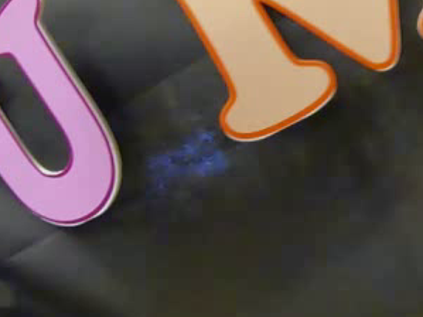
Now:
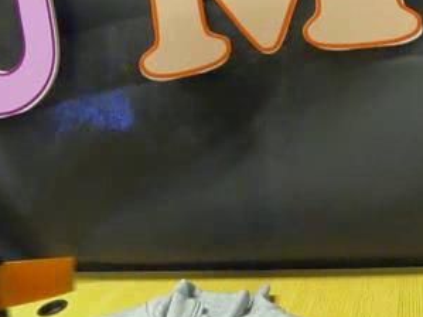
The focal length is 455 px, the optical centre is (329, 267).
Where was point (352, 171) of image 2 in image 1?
out of view
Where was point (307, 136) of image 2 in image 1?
out of view
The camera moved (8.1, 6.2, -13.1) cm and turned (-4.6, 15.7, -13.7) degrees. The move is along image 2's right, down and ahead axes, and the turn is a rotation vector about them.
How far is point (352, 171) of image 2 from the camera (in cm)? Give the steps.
Match in image 1: out of view, so can't triangulate
Estimated depth ≈ 59.2 cm
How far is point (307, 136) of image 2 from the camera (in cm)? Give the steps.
Match in image 1: out of view, so can't triangulate
Estimated depth ≈ 57.6 cm
